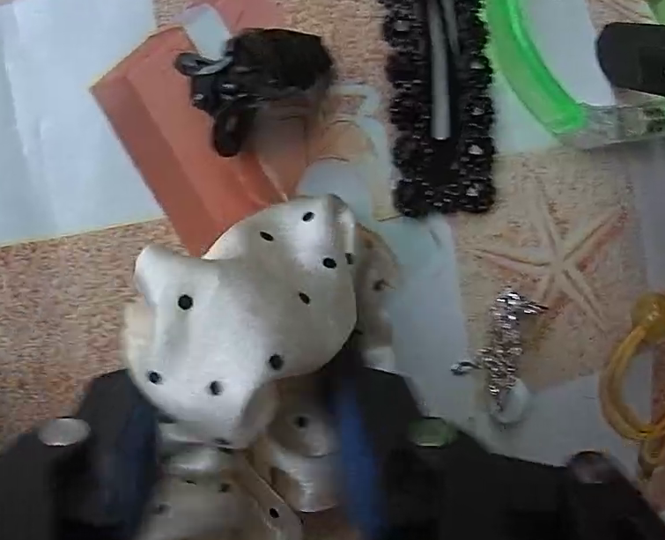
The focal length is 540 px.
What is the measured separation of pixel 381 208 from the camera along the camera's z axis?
5.27 inches

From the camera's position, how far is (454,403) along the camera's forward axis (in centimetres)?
14.1

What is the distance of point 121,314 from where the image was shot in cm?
12.5

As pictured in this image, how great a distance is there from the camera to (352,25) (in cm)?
13.0

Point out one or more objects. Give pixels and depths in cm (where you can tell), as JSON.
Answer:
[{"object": "long black lace-edged snap clip", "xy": [438, 62]}, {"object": "rhinestone pin", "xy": [503, 353], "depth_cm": 14.2}]

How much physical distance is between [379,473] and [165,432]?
37mm

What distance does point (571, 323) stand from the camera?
0.145 meters

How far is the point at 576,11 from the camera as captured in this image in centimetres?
14.1

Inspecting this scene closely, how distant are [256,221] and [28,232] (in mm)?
60

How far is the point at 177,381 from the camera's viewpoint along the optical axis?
3.36 inches

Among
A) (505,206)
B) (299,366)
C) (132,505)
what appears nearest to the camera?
(132,505)

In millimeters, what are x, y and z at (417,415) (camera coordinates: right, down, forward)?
(15, 25, 89)

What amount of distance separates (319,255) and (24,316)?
78 mm

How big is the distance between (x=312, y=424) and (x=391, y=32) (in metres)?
0.092

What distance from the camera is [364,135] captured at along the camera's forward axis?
132 mm

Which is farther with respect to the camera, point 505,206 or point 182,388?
point 505,206

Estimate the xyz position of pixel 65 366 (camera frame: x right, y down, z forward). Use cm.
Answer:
(-6.6, 2.6, 12.4)

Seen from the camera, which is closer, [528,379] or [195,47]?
[195,47]
